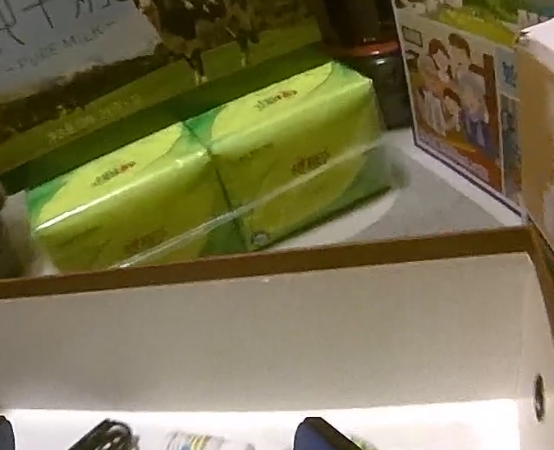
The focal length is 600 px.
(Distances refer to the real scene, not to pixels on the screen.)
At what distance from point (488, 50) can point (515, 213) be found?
0.12 m

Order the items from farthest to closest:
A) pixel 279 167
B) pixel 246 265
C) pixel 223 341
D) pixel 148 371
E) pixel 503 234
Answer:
pixel 279 167, pixel 148 371, pixel 223 341, pixel 246 265, pixel 503 234

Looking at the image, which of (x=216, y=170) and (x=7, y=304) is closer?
(x=7, y=304)

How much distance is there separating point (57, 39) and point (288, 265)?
244 millimetres

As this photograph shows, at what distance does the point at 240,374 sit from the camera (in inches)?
12.52

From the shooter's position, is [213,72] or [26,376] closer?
[26,376]

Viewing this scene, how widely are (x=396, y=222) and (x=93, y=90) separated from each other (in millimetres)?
241

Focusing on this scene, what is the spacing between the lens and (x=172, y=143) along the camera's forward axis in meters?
0.43

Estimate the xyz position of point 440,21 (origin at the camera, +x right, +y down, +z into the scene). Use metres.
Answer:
(0.119, -0.143, 0.409)

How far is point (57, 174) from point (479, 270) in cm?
31.6

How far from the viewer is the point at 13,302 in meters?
0.31

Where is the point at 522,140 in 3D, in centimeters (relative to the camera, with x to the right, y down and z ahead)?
(11.6, -4.1, 27.1)

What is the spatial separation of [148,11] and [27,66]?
93 millimetres

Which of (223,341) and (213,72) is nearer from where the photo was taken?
(223,341)

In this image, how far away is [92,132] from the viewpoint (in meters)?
0.43

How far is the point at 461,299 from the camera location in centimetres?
26.6

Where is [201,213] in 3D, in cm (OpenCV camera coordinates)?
(-5.2, -0.8, 42.4)

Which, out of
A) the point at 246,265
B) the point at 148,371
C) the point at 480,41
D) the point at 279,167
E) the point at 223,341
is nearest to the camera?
the point at 246,265

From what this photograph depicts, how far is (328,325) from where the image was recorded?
28.8 cm

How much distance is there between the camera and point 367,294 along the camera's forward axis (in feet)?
0.90

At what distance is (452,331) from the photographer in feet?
0.92

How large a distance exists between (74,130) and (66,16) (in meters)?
0.09

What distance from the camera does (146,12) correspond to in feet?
1.33
